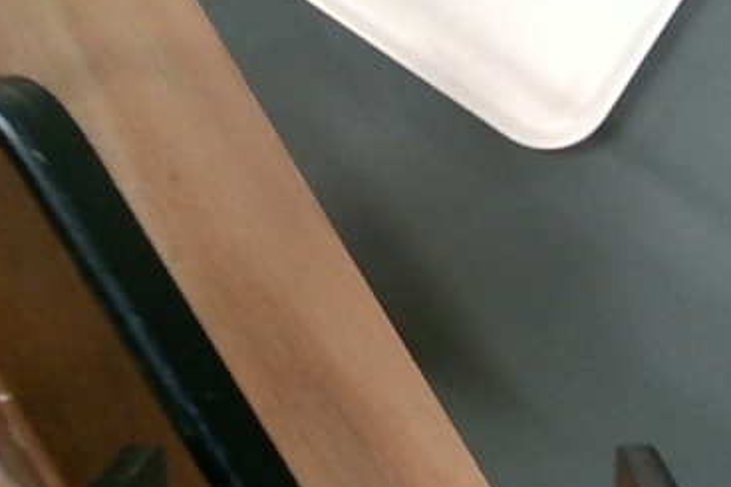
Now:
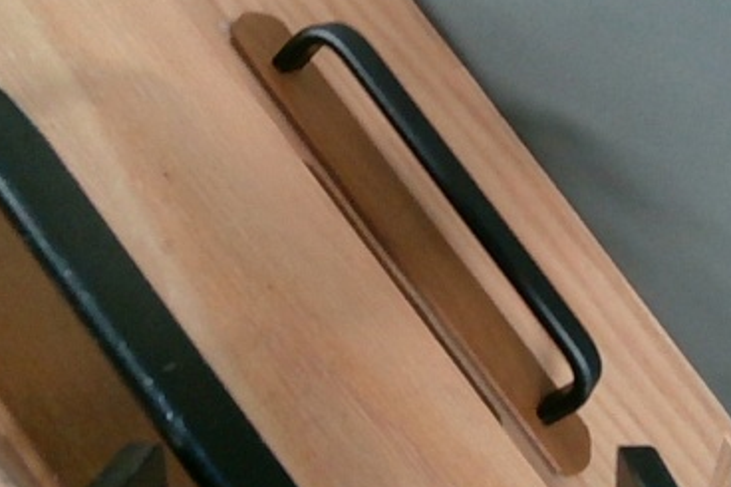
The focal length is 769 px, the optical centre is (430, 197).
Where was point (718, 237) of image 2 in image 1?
hidden
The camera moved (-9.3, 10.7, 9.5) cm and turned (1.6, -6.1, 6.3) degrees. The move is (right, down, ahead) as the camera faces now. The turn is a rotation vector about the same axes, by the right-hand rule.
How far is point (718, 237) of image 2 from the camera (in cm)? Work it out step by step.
Match in image 1: hidden, so can't triangulate
Depth by eye ≈ 36.5 cm
